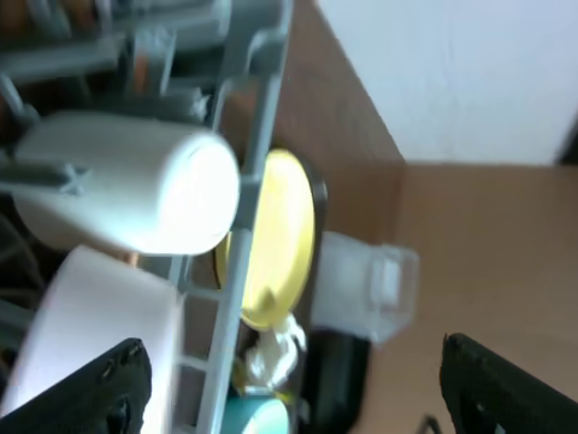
In the real scene, pixel <426, 367> and pixel <570, 30> are separated by 78.5 cm, point to point.
Judging by eye, pixel <426, 367> is 97.8 cm from the camera.
The nearer to the camera, of pixel <186, 158> and pixel <552, 98>, is pixel <186, 158>.
Looking through the camera, pixel <570, 30> is about 48.7 cm away.
The distance from the camera to pixel <319, 112> is 54.7 cm.
The Euclidean distance from pixel <552, 98> to pixel <186, 158> measures 71.0 cm.
distance from pixel <154, 172> to pixel <319, 112> is roughly 42.0 cm
